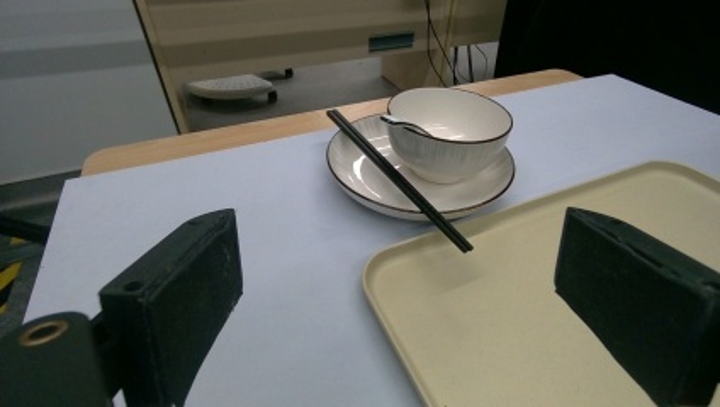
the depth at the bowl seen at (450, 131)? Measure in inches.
15.1 inches
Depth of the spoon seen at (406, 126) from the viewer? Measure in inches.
11.5 inches
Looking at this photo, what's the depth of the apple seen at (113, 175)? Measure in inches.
The camera can't see the apple from here.
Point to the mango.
No mango in view, so I can't say.
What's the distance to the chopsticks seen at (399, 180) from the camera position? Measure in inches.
12.4 inches
